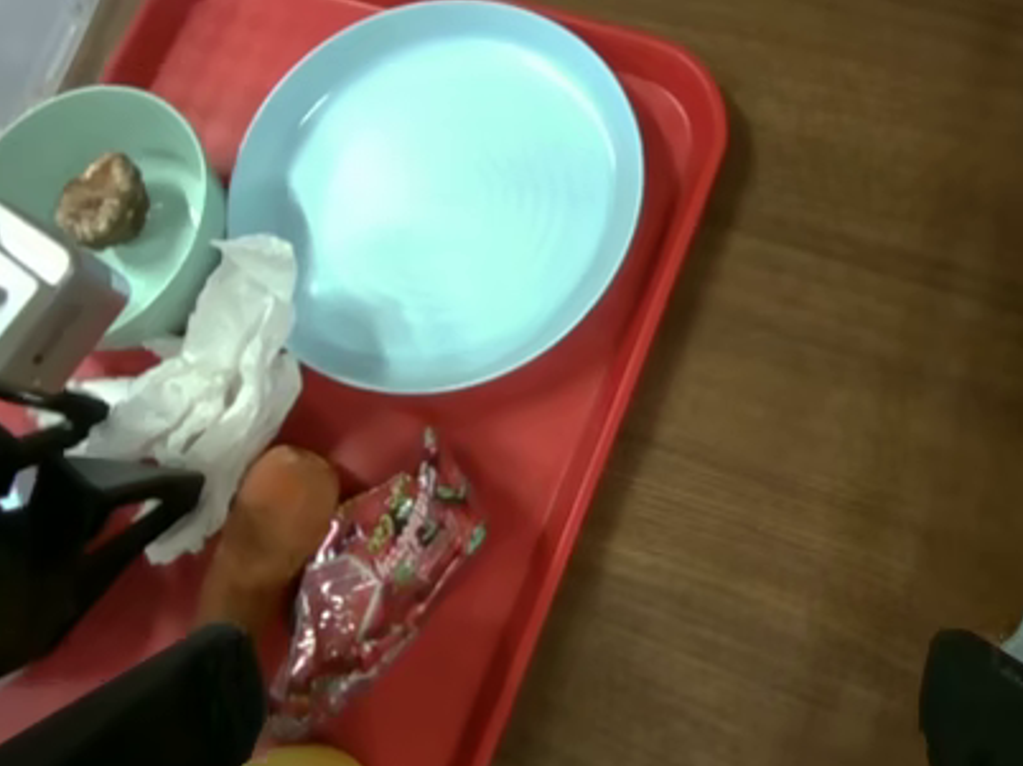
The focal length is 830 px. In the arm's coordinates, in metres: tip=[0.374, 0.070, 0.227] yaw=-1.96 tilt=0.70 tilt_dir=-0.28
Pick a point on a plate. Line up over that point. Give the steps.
Plate: pixel (444, 153)
Where the gripper would land: (644, 612)
Offset right in the image ≈ -0.089 m
Offset up in the image ≈ 0.200 m
Image right, in the arm's axes = (cos(yaw), sin(yaw)) = (cos(-1.96), sin(-1.96)) = (-0.379, -0.925)
Image up, in the arm's axes = (-sin(yaw), cos(yaw)) = (0.925, -0.379)
Move = offset right × image right + offset up × image up = -0.089 × (-0.379, -0.925) + 0.200 × (0.925, -0.379) = (0.219, 0.007) m
Goal = tip + move = (0.374, 0.070) + (0.219, 0.007) = (0.593, 0.077) m
Distance to move = √(0.219² + 0.007²) = 0.219 m
Lined up before the move (within 0.02 m)? 0.219 ≥ 0.02, so no
